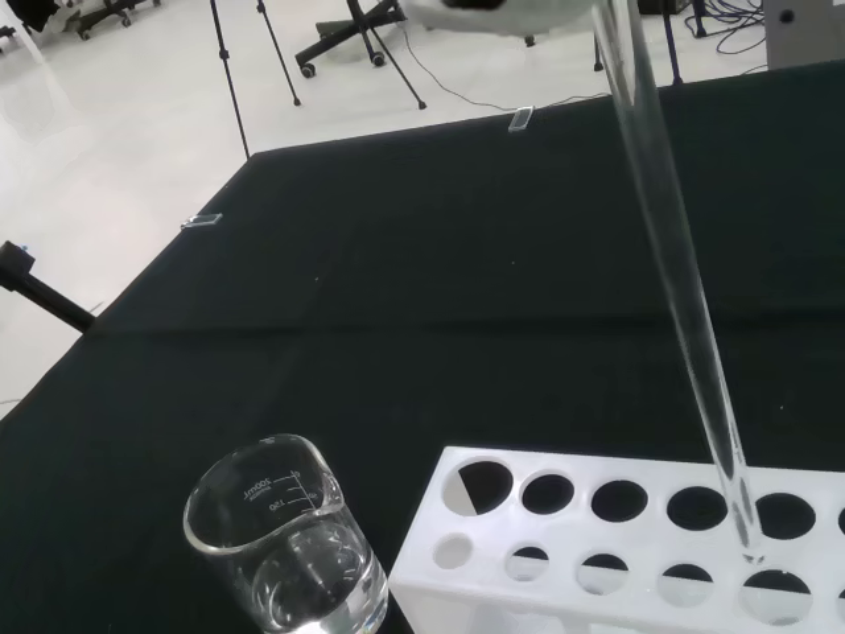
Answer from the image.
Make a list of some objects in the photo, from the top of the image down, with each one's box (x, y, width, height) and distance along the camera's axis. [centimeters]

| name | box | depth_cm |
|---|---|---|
| clear glass beaker | [184, 435, 204, 199] | 41.5 |
| white test tube rack | [389, 448, 456, 186] | 30.5 |

